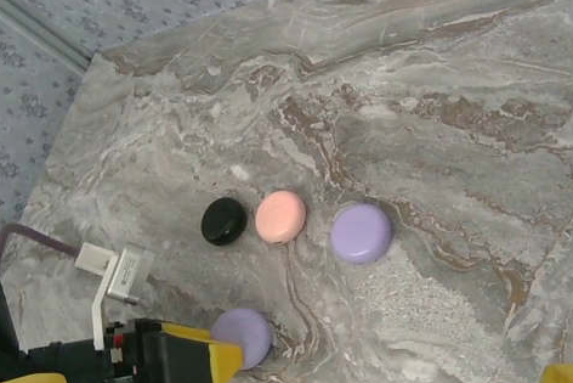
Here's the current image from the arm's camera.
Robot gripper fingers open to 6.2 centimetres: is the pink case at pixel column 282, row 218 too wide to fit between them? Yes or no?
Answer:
No.
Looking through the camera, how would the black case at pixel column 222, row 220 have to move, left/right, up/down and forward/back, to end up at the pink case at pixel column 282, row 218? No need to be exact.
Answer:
Right by 6 centimetres, up by 0 centimetres and back by 4 centimetres.
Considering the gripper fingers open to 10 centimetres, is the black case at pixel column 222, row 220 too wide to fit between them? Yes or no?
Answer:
No.
